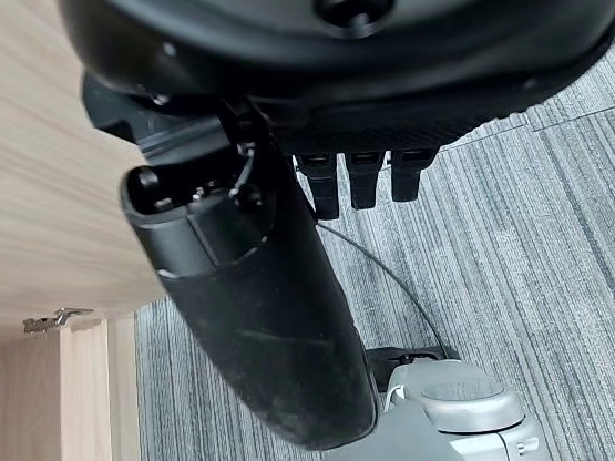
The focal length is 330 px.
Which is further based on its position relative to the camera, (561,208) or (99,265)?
(561,208)

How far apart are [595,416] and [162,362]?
72.3cm

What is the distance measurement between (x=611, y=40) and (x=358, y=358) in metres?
0.087

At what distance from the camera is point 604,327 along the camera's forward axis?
47.6cm

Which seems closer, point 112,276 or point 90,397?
point 112,276

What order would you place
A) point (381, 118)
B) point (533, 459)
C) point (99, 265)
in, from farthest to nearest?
point (99, 265), point (533, 459), point (381, 118)

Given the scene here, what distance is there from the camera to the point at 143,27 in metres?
0.043

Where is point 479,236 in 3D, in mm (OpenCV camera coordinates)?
(290, 10, 552)

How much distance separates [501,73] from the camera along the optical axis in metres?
0.049

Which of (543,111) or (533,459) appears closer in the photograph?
(533,459)

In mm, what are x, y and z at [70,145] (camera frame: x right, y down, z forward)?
(-163, -58, 238)

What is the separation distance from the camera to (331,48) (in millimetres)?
45

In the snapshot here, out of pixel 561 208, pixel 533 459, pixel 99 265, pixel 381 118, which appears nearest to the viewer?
pixel 381 118

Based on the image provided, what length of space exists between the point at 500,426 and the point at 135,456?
25.44 inches

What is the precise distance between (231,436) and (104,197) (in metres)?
0.488

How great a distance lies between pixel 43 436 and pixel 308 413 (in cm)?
75.5

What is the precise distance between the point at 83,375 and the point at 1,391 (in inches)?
7.10

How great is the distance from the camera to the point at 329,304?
79 mm

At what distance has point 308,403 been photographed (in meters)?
0.085

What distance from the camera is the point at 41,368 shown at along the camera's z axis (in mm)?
630

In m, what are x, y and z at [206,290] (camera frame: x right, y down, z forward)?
(-0.019, 0.011, 0.063)

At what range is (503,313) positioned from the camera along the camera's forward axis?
1.693 feet

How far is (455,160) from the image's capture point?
59.2 cm
